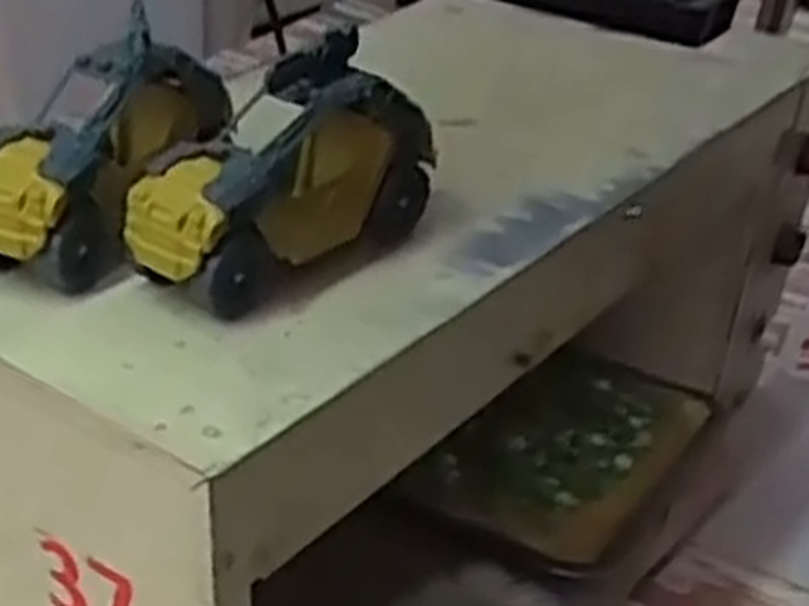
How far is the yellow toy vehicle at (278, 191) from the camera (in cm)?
58.6
